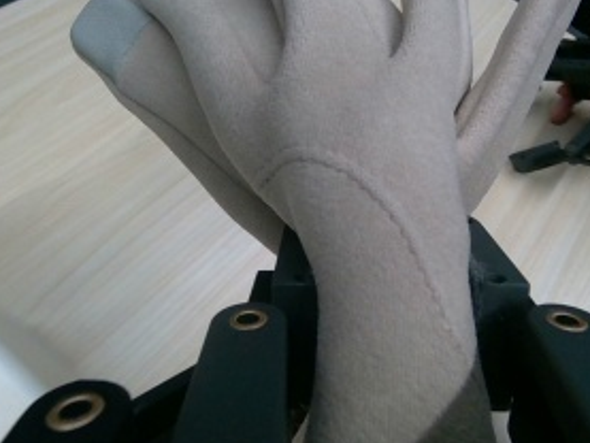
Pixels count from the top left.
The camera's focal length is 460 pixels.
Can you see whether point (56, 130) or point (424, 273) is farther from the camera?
point (56, 130)
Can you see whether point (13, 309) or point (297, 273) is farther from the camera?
point (13, 309)
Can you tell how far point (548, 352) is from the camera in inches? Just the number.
2.5
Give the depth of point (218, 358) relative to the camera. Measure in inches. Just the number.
2.6
